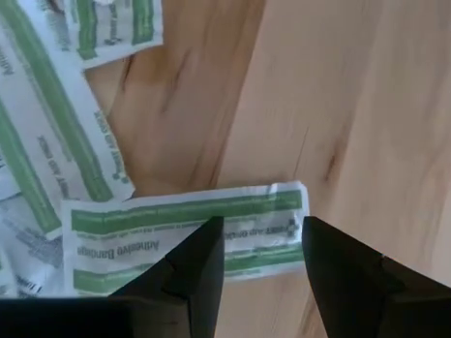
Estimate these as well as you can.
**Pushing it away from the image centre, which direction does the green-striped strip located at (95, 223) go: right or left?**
left

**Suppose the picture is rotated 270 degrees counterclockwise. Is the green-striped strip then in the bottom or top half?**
top

